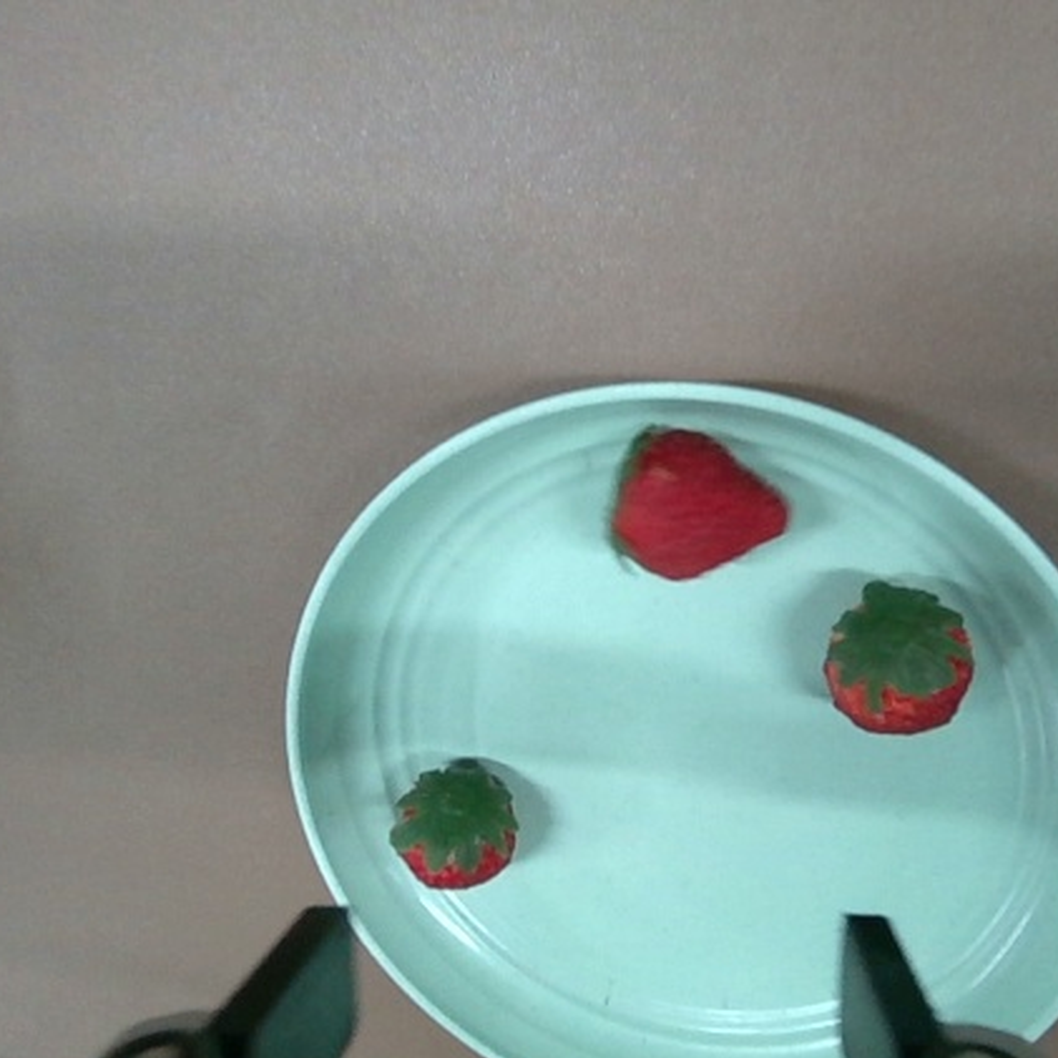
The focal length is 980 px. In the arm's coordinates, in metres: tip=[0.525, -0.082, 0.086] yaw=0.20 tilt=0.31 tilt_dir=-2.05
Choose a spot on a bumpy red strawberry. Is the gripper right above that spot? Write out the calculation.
Bumpy red strawberry: pixel (453, 835)
Going straight down, the gripper lands at: (686, 748)
Error right in the picture ≈ -0.056 m
Error up in the picture ≈ -0.019 m
Picture right, in the arm's axes = (cos(yaw), sin(yaw)) = (cos(0.20), sin(0.20)) = (0.980, 0.199)
Picture up, in the arm's axes = (-sin(yaw), cos(yaw)) = (-0.199, 0.980)
Move = error right × picture right + error up × picture up = -0.056 × (0.980, 0.199) + (-0.019) × (-0.199, 0.980) = (-0.051, -0.030) m
Target = tip + move = (0.525, -0.082) + (-0.051, -0.030) = (0.474, -0.112) m
Distance to move = √((-0.051)² + (-0.030)²) = 0.059 m
Lined up (within 0.02 m)? 0.059 ≥ 0.02, so no
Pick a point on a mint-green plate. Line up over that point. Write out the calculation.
Mint-green plate: pixel (709, 815)
Going straight down, the gripper lands at: (686, 748)
Error right in the picture ≈ 0.006 m
Error up in the picture ≈ -0.019 m
Picture right, in the arm's axes = (cos(yaw), sin(yaw)) = (cos(0.20), sin(0.20)) = (0.980, 0.199)
Picture up, in the arm's axes = (-sin(yaw), cos(yaw)) = (-0.199, 0.980)
Move = error right × picture right + error up × picture up = 0.006 × (0.980, 0.199) + (-0.019) × (-0.199, 0.980) = (0.010, -0.017) m
Target = tip + move = (0.525, -0.082) + (0.010, -0.017) = (0.535, -0.099) m
Distance to move = √(0.010² + (-0.017)²) = 0.01972 m
Lined up to begin with (within 0.02 m)? 0.01972 < 0.02, so yes
